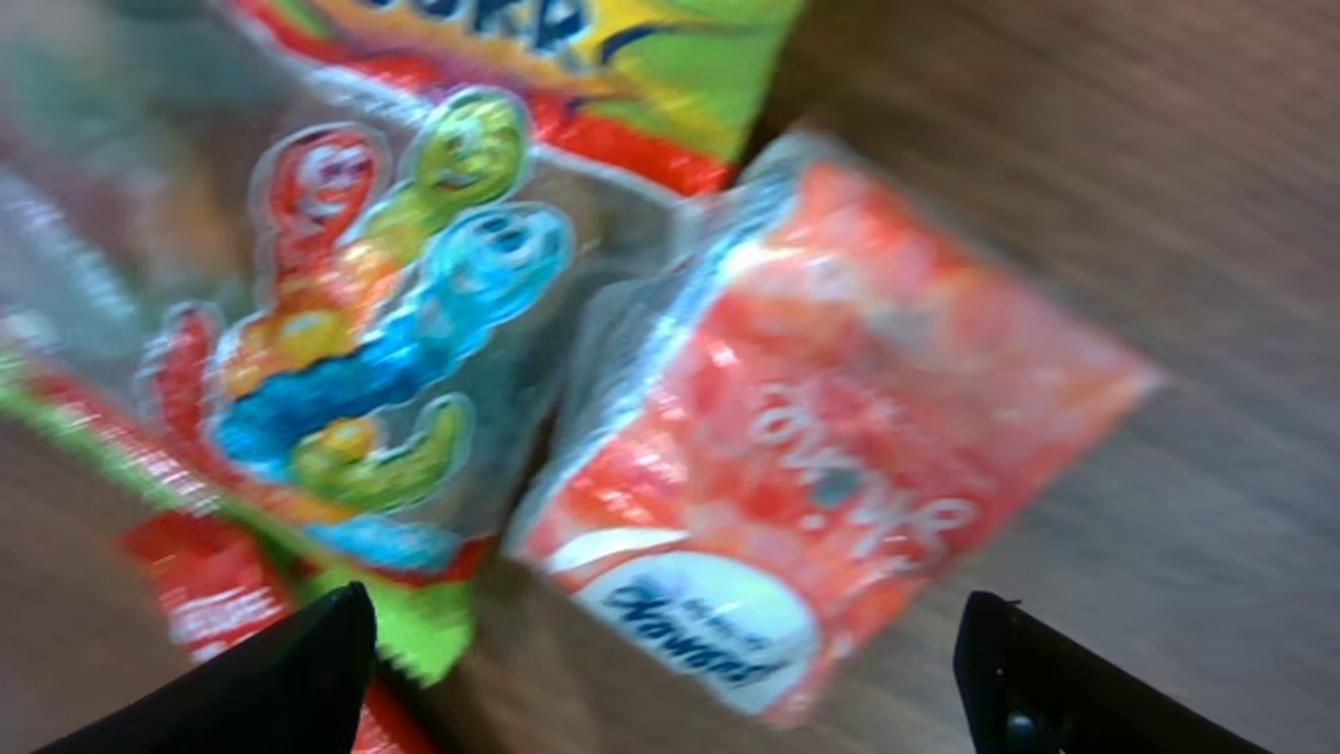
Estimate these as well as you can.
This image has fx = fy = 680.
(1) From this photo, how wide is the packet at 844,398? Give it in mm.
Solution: Approx. 64 mm.
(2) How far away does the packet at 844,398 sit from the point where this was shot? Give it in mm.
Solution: Approx. 80 mm.
